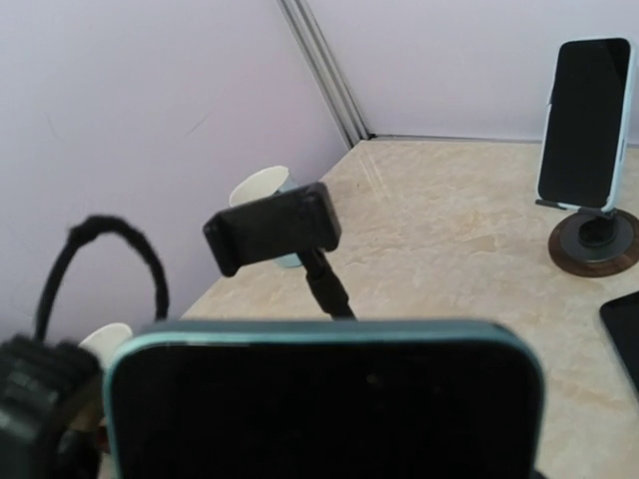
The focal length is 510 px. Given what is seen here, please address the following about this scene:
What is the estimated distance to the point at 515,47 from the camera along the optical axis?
1.902ft

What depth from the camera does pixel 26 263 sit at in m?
0.57

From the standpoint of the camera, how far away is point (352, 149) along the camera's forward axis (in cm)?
84.0

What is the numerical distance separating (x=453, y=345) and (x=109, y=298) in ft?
2.15

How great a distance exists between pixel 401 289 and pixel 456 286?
5.9 centimetres

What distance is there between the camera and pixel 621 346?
1.149 feet

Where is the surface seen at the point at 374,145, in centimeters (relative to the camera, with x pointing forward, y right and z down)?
(81.6, 9.8, -15.3)

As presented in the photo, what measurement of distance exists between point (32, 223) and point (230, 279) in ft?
0.88

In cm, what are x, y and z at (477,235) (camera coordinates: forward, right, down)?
(53.7, 17.7, -0.5)

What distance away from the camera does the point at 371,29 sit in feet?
2.35

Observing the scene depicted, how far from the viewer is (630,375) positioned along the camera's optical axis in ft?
1.08

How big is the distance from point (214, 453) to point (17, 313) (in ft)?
2.01

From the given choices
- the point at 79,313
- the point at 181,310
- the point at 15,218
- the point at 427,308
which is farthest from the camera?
the point at 181,310

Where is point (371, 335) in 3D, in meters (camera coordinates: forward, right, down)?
(0.073, 0.008, 0.014)

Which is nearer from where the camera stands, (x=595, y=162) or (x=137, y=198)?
(x=595, y=162)

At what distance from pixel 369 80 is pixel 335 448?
781 mm

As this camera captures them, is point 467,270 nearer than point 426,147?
Yes

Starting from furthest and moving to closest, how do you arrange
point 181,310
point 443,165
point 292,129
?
point 292,129, point 181,310, point 443,165

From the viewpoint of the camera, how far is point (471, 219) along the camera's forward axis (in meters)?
0.56

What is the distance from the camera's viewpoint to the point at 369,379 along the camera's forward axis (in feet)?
0.24

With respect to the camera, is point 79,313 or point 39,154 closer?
point 39,154

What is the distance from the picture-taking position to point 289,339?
73mm
